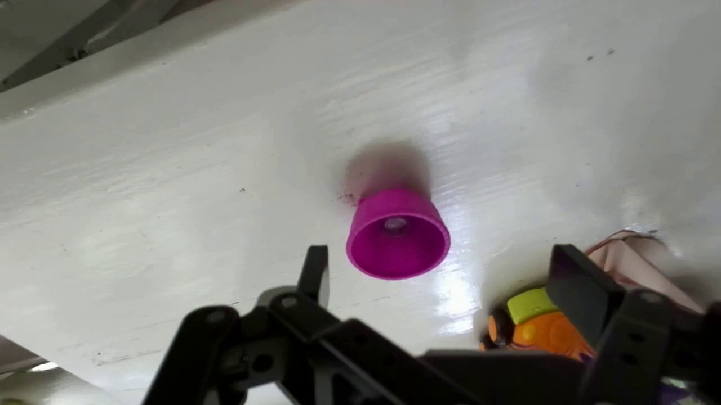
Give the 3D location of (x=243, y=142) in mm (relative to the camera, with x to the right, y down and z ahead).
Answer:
(-64, -33, 220)

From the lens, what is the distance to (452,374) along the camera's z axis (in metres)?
0.088

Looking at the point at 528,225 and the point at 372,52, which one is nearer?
the point at 372,52

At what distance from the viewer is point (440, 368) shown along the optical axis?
90 mm

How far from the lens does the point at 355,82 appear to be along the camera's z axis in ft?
0.654

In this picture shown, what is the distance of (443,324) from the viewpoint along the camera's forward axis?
1.175 feet

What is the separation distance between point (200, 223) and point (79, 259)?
3.69 inches

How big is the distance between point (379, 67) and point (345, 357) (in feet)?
0.478

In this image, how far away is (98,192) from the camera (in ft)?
0.783

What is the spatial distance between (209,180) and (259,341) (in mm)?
149

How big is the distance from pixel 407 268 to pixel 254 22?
165mm

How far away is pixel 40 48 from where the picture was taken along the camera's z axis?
354 millimetres

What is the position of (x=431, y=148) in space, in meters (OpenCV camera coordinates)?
(0.038, -0.032, 0.229)

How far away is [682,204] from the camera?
26.9 centimetres

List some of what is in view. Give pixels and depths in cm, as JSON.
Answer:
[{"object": "pink bowl", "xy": [399, 256], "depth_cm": 26.5}]

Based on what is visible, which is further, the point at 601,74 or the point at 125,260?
the point at 125,260

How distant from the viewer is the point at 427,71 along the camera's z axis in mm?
198
